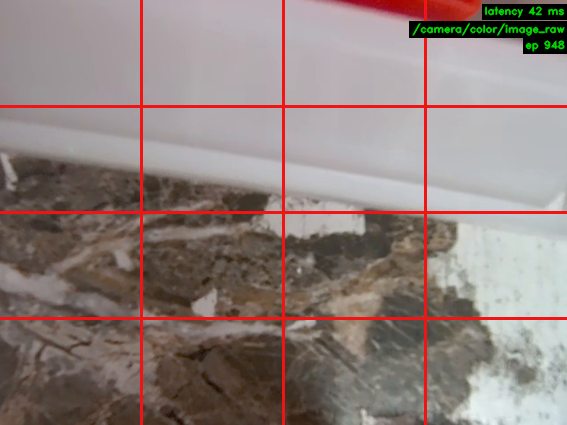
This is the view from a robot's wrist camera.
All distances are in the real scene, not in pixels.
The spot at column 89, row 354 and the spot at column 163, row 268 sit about 1.0 in from each other.
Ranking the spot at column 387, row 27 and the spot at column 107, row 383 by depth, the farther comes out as the spot at column 107, row 383.
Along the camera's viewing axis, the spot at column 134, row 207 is 3.9 in out.
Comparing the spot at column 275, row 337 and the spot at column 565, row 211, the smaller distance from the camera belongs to the spot at column 565, row 211.
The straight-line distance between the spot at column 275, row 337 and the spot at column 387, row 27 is 2.6 in.
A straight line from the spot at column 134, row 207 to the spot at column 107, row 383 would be 1.5 in long.
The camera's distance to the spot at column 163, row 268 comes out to 3.9 in.
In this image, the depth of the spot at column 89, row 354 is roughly 3.8 in.
